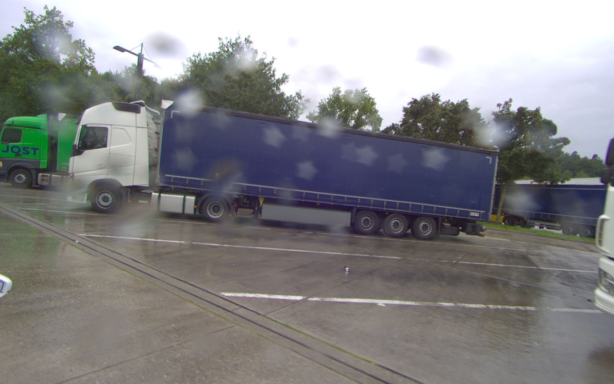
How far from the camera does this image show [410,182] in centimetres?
1283

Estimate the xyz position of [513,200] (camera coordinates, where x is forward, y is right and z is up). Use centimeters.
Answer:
(2996, 1946, 5)

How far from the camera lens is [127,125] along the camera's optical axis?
11.0 m

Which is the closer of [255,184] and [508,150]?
[255,184]

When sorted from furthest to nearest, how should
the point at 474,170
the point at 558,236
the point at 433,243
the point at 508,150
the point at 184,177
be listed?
the point at 508,150
the point at 558,236
the point at 474,170
the point at 433,243
the point at 184,177

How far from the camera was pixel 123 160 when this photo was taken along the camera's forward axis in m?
11.0

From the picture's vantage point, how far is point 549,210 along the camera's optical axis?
1036 inches

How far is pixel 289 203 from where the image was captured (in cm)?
1254

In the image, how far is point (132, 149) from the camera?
11.0 m

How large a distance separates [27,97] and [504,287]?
1030 inches

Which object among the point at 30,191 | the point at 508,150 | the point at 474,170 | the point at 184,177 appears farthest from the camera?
the point at 508,150

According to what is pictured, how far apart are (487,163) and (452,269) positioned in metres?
7.55

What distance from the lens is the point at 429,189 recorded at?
1299cm

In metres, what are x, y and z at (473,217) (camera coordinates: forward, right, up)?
(13.50, 7.05, -0.69)

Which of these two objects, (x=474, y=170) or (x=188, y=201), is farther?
(x=474, y=170)

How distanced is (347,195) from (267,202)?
312 cm

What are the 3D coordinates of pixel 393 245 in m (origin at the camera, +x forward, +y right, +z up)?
(10.71, 2.90, -1.46)

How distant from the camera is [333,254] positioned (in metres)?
8.13

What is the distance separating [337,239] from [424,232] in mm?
4740

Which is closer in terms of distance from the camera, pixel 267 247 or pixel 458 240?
pixel 267 247

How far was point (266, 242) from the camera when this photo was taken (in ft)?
29.0

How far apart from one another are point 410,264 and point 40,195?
18.6m

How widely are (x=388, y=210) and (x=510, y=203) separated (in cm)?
2397
